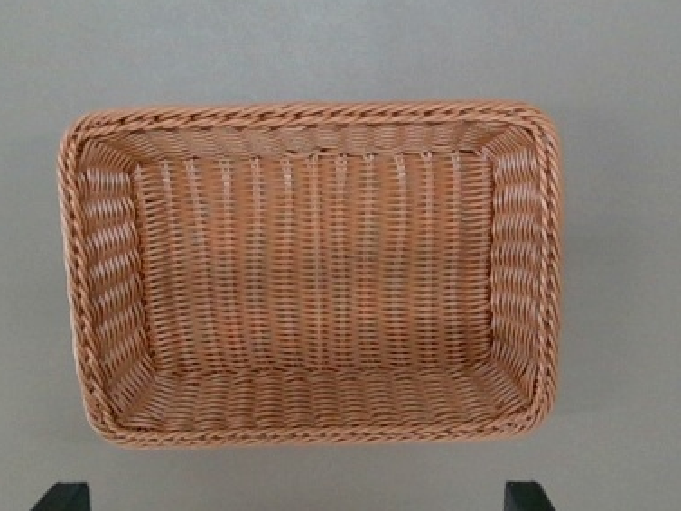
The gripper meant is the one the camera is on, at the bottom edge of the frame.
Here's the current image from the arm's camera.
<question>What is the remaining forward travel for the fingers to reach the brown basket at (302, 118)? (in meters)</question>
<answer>0.32 m</answer>
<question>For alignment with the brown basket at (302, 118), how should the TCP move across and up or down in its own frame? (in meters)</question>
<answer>left 0.02 m, up 0.11 m</answer>
